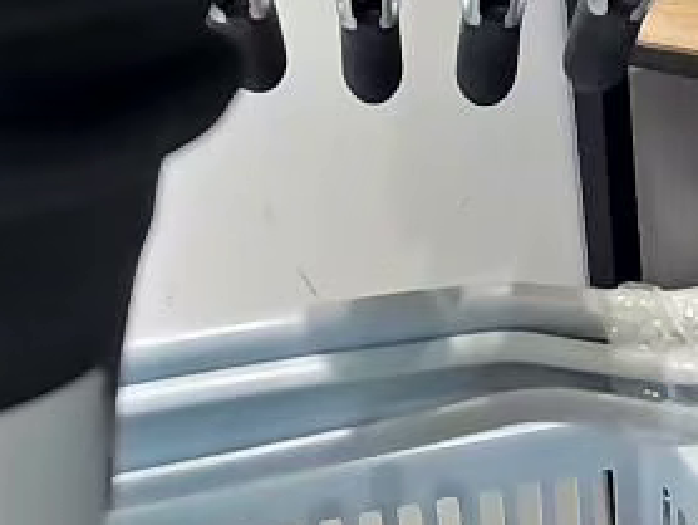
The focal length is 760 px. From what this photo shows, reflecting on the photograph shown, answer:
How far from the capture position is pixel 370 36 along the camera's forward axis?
169mm

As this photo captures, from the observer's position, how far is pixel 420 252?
66.4 cm

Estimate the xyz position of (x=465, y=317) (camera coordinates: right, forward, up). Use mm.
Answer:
(23, 147, -11)

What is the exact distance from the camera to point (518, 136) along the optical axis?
66.9 centimetres

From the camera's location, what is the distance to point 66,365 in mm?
65

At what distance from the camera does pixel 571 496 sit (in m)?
0.28

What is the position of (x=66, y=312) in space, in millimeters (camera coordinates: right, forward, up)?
(-23, 62, -4)

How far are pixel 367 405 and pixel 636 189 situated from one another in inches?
24.71

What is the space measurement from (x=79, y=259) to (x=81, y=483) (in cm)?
2.4

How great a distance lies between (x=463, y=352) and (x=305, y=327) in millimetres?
32

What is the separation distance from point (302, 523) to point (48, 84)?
0.22 m

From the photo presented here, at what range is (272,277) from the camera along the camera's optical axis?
1.998ft

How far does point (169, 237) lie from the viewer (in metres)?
0.56

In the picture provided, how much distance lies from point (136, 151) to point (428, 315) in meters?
0.10

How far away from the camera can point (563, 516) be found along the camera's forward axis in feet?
0.94

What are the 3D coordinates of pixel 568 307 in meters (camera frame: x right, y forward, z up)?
(0.042, 0.144, -0.008)

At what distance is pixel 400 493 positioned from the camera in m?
0.25
